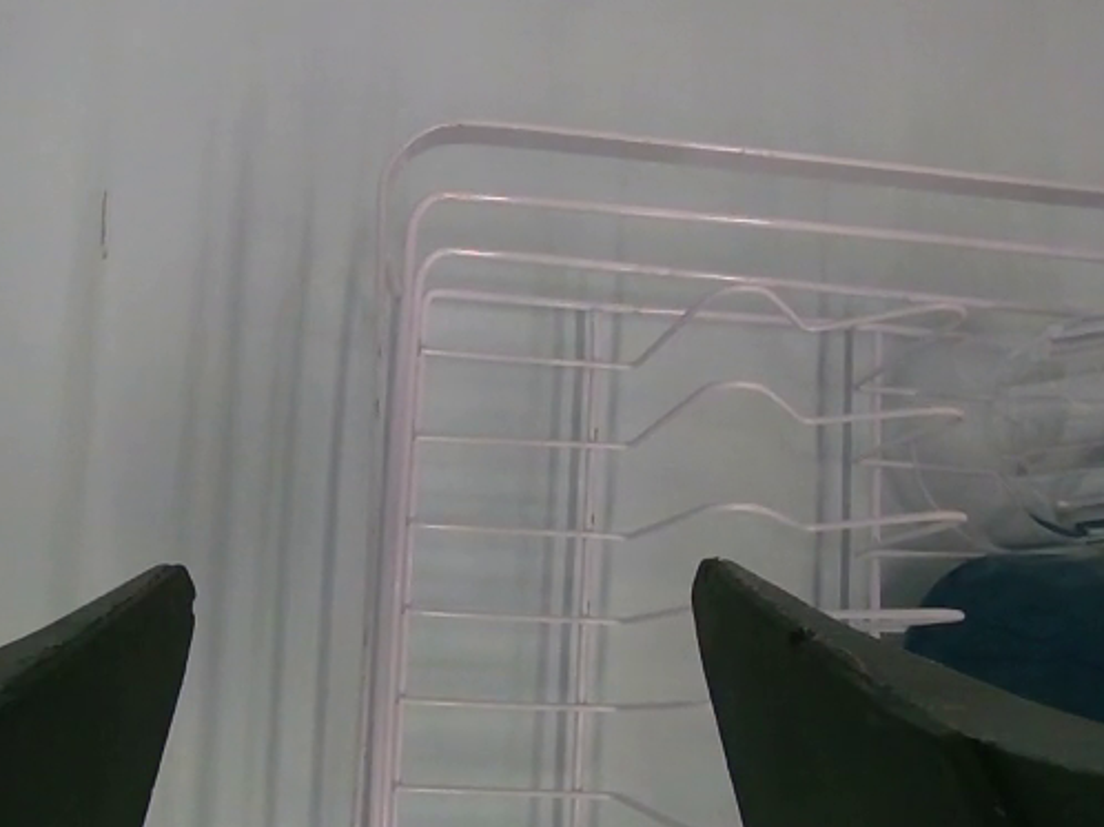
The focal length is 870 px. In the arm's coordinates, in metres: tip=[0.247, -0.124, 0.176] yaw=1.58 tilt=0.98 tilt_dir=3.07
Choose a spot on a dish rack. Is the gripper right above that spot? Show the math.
Dish rack: at (652, 344)
Where the gripper would land: (393, 569)
Offset right in the picture ≈ 0.099 m
Offset up in the picture ≈ 0.083 m
Picture right, in the arm's axes = (cos(yaw), sin(yaw)) = (cos(1.58), sin(1.58)) = (-0.009, 1.000)
Picture up, in the arm's axes = (-sin(yaw), cos(yaw)) = (-1.000, -0.009)
Move = offset right · picture right + offset up · picture up = 0.099 · (-0.009, 1.000) + 0.083 · (-1.000, -0.009) = (-0.084, 0.098) m
Target = tip + move = (0.247, -0.124) + (-0.084, 0.098) = (0.163, -0.026) m
Distance to move = √((-0.084)² + 0.098²) = 0.129 m
Lined up (within 0.02 m)? 0.129 ≥ 0.02, so no
